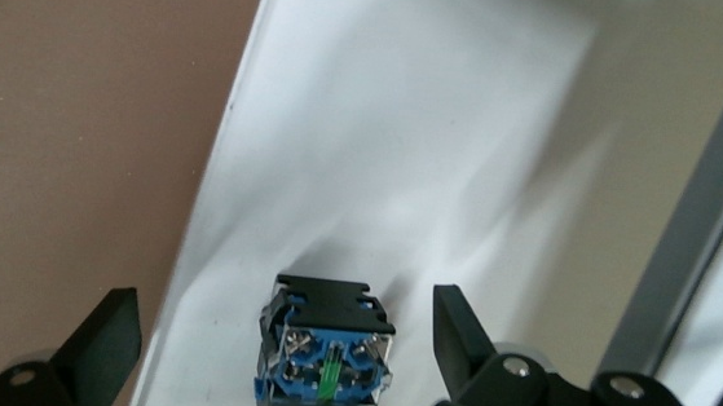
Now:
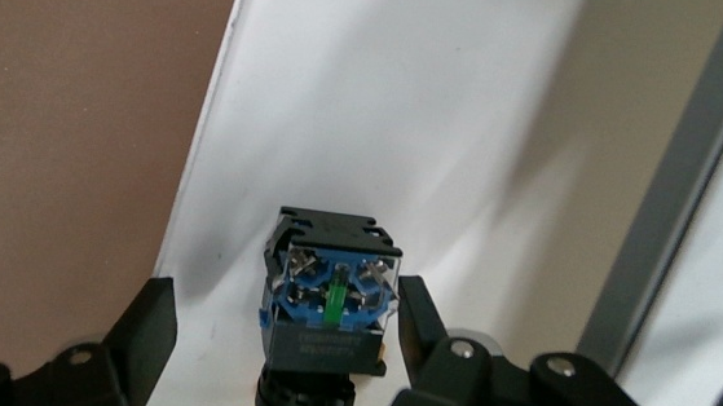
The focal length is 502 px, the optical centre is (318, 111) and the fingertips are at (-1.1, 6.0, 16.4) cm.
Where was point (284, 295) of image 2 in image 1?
[280, 373]
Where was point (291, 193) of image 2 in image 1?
[288, 256]
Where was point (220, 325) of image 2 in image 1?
[216, 388]
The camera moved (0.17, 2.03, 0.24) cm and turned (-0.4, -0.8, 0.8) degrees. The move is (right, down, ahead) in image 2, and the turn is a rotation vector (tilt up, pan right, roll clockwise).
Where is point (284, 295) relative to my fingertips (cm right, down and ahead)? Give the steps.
Same point in image 1: (280, 373)
Lens distortion: small
Without the rotation = (280, 373) rotated by (0.4, 0.8, -0.8) degrees = (291, 369)
Disparity in y = 369 - 295 = 74 px
Pixels from centre = 369 - 111 = 258 px
Depth = (focal length * move down - pixels from centre * move ahead) / disparity = (502 * 2.03 - 258 * 0.24) / 74 = (1019.06 - 61.92) / 74 = 957.14 / 74 = 12.9 cm
Right of the camera = (x - centre x) * depth / focal length = (284 - 318) * 12.9 / 502 = -0.9 cm
Down from the camera = (y - centre y) * depth / focal length = (295 - 111) * 12.9 / 502 = 4.7 cm
Offset = (right, down, depth) - fingertips = (-0.9, 4.7, 12.9) - (-1.1, 6.0, 16.4) = (0.2, -1.3, -3.5) cm
Would the fingertips close on that exact spot? maybe
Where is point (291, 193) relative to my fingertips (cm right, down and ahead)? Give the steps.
Same point in image 1: (288, 256)
Lens distortion: small
Without the rotation = (288, 256) rotated by (0.4, 0.8, -0.8) degrees = (297, 252)
Disparity in y = 252 - 193 = 59 px
Pixels from centre = 252 - 111 = 141 px
Depth = (focal length * move down - pixels from centre * move ahead) / disparity = (502 * 2.03 - 141 * 0.24) / 59 = (1019.06 - 33.84) / 59 = 985.22 / 59 = 16.7 cm
Right of the camera = (x - centre x) * depth / focal length = (291 - 318) * 16.7 / 502 = -0.9 cm
Down from the camera = (y - centre y) * depth / focal length = (193 - 111) * 16.7 / 502 = 2.7 cm
Offset = (right, down, depth) - fingertips = (-0.9, 2.7, 16.7) - (-1.1, 6.0, 16.4) = (0.2, -3.3, 0.3) cm
Would the fingertips close on that exact spot? no
